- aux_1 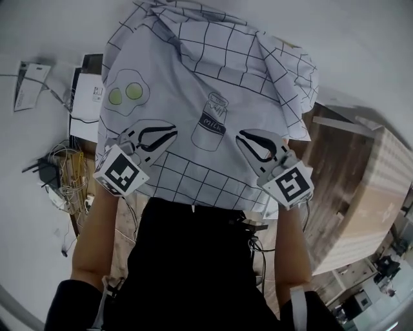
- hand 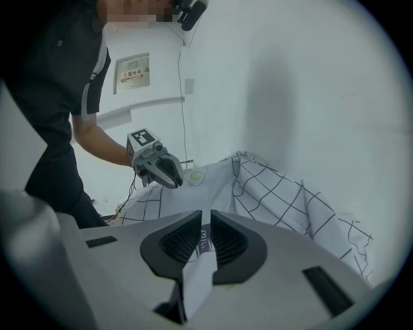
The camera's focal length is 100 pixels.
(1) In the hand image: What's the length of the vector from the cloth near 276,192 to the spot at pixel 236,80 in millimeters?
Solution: approximately 525 millimeters
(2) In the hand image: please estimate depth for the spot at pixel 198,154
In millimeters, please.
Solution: approximately 1133 millimeters
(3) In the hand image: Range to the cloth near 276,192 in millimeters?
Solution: approximately 237 millimeters
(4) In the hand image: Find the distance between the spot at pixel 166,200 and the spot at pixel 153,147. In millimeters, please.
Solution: approximately 175 millimeters
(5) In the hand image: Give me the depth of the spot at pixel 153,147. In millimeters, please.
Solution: approximately 263 millimeters
